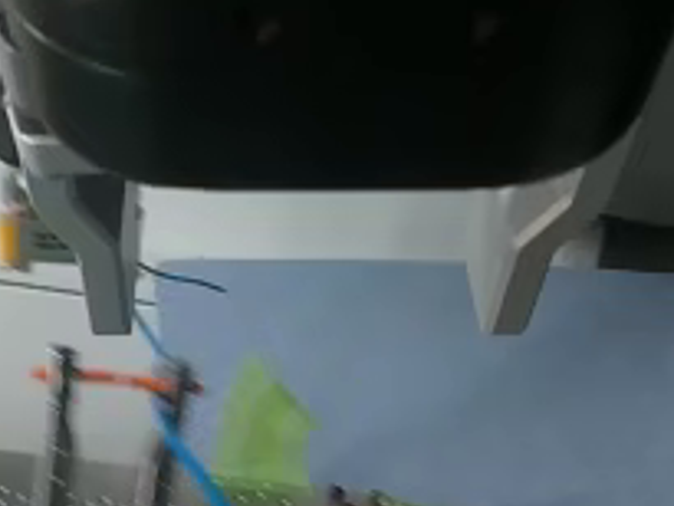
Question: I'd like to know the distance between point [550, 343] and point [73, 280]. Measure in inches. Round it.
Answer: Roughly 20 inches.

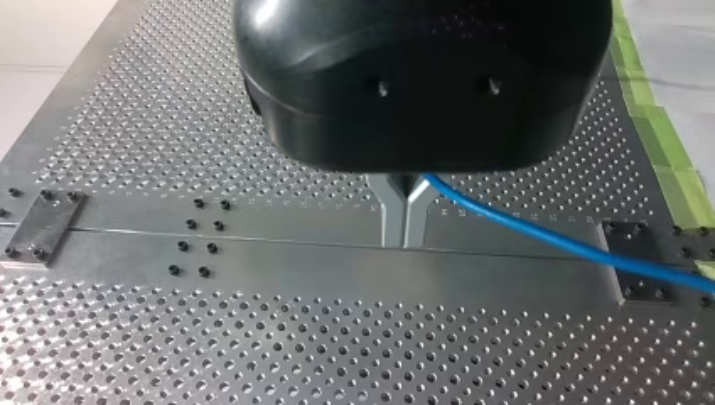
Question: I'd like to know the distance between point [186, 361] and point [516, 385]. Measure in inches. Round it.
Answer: Roughly 12 inches.

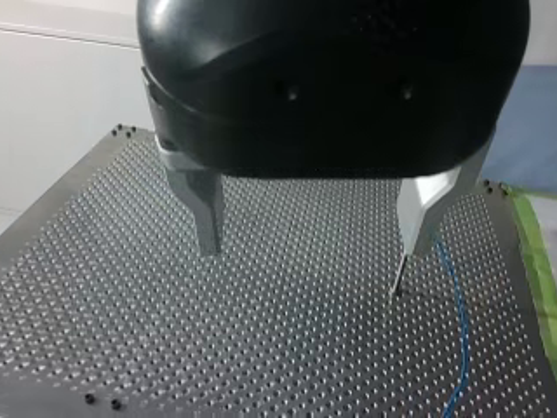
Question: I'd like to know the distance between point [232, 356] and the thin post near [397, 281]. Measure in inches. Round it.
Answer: Roughly 10 inches.

